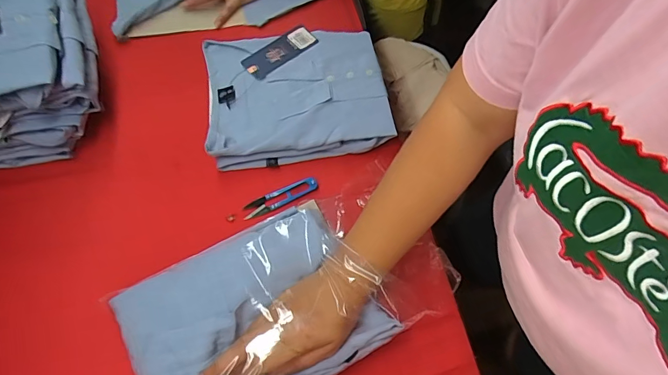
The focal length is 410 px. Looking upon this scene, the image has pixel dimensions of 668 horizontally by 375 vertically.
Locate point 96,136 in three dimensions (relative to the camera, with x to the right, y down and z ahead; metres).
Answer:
(-0.325, -0.071, 0.568)

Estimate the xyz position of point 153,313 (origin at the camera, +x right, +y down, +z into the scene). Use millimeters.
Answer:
(-190, 133, 438)

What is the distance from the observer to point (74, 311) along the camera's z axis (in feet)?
1.64

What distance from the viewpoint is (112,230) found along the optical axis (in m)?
0.54

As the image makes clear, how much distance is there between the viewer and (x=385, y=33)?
3.454 ft

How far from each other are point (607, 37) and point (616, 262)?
0.13m

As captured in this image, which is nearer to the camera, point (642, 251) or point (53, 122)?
point (642, 251)

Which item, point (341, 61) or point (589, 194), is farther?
point (341, 61)

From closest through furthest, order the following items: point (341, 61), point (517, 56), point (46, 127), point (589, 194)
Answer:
point (589, 194) < point (517, 56) < point (46, 127) < point (341, 61)

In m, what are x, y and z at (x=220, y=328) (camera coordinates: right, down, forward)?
(-0.116, 0.145, 0.424)

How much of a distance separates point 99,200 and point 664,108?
0.59 metres

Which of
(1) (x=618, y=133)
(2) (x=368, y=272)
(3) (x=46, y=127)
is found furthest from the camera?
(3) (x=46, y=127)

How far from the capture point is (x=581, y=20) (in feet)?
0.76

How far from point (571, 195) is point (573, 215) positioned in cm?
1.3

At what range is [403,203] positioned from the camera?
1.377ft

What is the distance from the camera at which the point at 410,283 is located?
491 millimetres

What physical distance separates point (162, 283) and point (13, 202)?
245 millimetres

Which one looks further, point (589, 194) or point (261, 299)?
point (261, 299)

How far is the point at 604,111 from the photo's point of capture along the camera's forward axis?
22.5cm

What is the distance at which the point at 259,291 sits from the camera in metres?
0.45

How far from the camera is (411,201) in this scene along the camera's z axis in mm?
418

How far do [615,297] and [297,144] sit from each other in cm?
39.9
